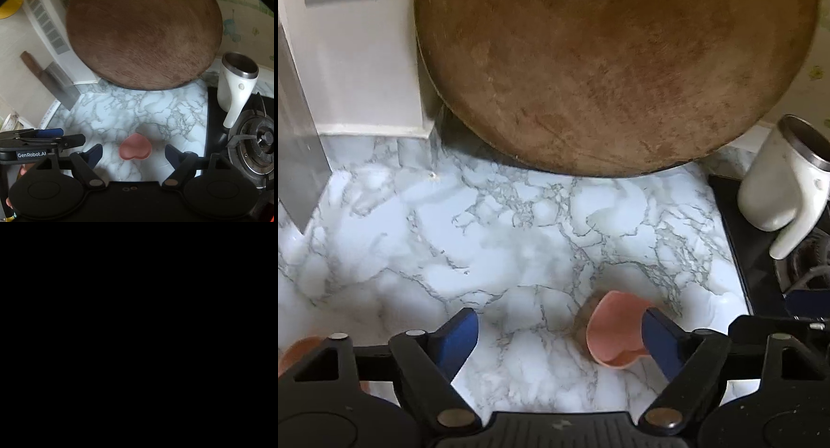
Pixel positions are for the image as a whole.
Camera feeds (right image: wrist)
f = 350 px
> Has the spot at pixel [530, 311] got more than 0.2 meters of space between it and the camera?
yes
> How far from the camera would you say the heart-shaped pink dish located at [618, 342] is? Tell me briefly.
I'd say 0.28 meters.
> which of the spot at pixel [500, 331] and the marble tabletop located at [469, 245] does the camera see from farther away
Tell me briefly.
The marble tabletop located at [469, 245] is more distant.
